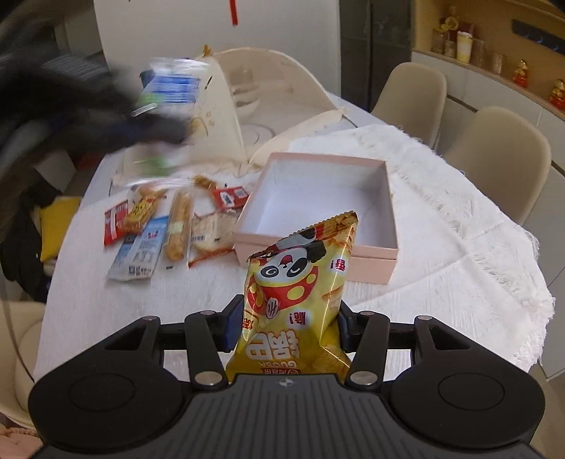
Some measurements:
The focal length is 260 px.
> i need the depth for the white fringed cloth seen at 459,219
A: 136.8 centimeters
B: 39.2 centimeters
C: 21.0 centimeters
D: 73.2 centimeters
B
> Depth of the spot at pixel 119,62 from the viewer?
A: 129.3 centimeters
B: 67.7 centimeters
C: 35.4 centimeters
D: 247.0 centimeters
A
> Need depth of the pale pink box seen at 367,263 from the camera.
A: 30.3 centimeters
B: 49.0 centimeters
A
> depth check: the spot at pixel 147,290 beyond the yellow packet seen at 298,297?
A: Yes
B: No
A
> Work out whether the spot at pixel 213,367 or the spot at pixel 389,37 is the more distant one.
A: the spot at pixel 389,37
B: the spot at pixel 213,367
A
> Work out whether the spot at pixel 137,250 or the spot at pixel 88,161 is the more distant one.
A: the spot at pixel 88,161
B: the spot at pixel 137,250
A
> Let me know the depth of the spot at pixel 232,26.
A: 1490.4 centimeters
B: 311.3 centimeters
C: 142.3 centimeters
D: 681.1 centimeters
C
